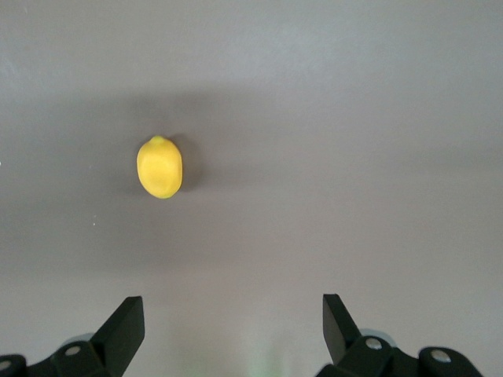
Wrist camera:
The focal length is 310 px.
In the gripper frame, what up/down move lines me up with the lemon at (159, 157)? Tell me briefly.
Go 7.4 cm up.
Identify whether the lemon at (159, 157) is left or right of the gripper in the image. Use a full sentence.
Relative to the end effector, the lemon at (159, 157) falls on the left.
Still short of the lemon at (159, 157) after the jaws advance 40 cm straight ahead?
No
